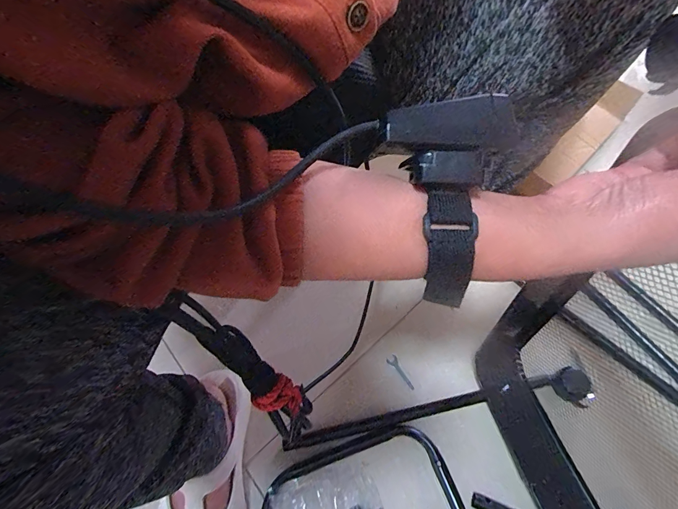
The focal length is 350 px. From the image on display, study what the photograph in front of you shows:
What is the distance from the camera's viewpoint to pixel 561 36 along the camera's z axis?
0.26 m

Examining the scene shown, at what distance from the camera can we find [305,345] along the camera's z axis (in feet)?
1.66

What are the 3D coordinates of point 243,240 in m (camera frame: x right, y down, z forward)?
(-0.044, -0.006, 0.162)

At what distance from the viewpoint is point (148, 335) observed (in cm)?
18.6

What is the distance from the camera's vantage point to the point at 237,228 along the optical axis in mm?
161

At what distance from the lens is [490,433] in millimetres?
456

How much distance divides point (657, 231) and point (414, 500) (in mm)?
396

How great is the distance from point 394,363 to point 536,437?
0.626ft

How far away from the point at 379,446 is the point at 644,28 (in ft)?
1.57

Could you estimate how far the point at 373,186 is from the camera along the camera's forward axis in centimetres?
18.8

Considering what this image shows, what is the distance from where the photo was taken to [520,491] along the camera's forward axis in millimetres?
416

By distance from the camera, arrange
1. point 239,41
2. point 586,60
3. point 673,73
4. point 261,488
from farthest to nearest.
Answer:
1. point 261,488
2. point 586,60
3. point 673,73
4. point 239,41

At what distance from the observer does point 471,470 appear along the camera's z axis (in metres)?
0.43

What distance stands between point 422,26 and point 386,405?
1.425 feet

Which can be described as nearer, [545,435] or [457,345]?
[545,435]

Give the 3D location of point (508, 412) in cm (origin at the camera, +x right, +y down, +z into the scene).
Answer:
(21.4, 20.0, 44.8)

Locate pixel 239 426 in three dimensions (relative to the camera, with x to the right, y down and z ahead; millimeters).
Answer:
(-121, 209, 431)

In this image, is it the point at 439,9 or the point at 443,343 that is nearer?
the point at 439,9

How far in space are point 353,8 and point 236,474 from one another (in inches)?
17.94

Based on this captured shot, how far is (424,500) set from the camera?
41.8cm

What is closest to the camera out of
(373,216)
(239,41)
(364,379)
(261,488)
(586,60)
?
(239,41)

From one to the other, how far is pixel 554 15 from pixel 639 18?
0.06 m

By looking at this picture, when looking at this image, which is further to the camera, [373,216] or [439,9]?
[439,9]
